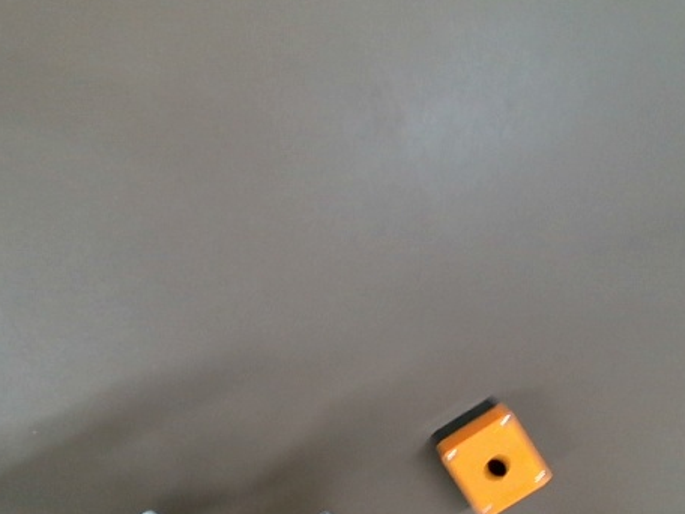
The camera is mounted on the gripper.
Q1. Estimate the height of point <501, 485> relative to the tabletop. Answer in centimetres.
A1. Its height is 6.3 cm.

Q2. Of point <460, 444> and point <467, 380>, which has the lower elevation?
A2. It's point <467, 380>.

